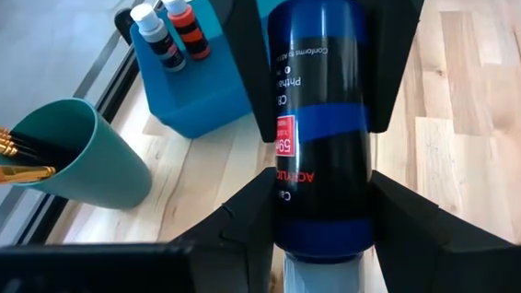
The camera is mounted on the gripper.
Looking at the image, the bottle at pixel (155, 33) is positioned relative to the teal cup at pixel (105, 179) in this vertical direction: up.
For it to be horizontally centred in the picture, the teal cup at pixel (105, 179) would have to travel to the right.
